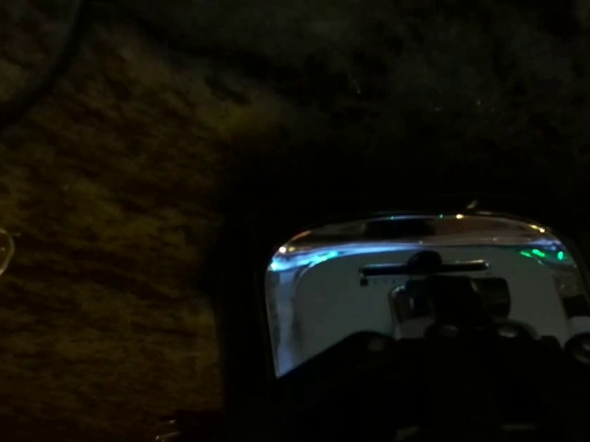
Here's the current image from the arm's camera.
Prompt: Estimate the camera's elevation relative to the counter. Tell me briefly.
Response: The camera is at 17.9 cm.

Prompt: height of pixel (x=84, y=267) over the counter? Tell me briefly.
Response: Its height is 0.0 cm.

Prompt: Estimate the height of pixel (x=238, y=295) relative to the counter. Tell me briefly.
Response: It's 6.0 cm up.

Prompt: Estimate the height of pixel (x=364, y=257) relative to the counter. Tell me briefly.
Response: Its height is 5.1 cm.

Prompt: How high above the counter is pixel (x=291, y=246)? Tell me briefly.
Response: Its height is 4.7 cm.

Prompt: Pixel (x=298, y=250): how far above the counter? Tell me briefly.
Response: Its height is 4.8 cm.

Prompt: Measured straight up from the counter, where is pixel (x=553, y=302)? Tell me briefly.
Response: Its height is 7.5 cm.

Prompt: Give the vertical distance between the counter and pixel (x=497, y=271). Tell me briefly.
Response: Its height is 6.1 cm.

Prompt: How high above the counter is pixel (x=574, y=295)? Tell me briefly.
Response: Its height is 7.3 cm.

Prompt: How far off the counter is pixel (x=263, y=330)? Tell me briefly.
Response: Its height is 7.7 cm.

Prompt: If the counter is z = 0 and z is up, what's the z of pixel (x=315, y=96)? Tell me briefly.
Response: Its height is 0.0 cm.

